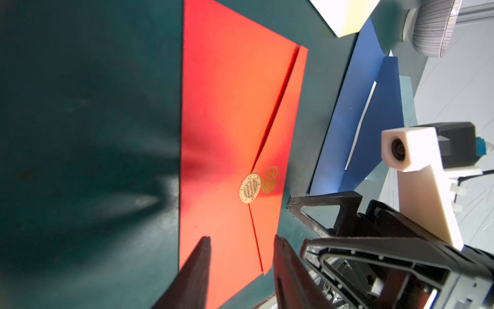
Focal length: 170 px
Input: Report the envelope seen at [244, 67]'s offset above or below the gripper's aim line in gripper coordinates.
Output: Go 8.2 centimeters up.
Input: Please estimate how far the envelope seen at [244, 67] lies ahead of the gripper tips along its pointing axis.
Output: Still 6.3 centimeters.
